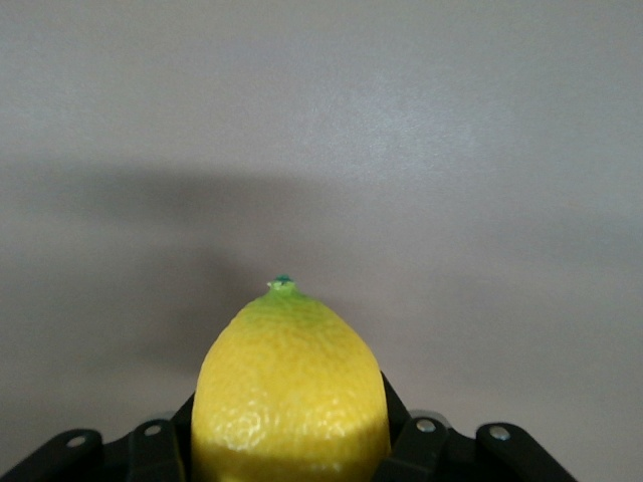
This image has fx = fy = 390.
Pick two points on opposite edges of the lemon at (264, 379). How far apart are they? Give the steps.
True size ≈ 5.4 cm
Endpoints: (198, 379), (381, 379)
Size in the image = 381 - 198 = 183 px
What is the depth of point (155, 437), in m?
0.108
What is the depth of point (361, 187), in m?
0.242
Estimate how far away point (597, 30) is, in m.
0.231
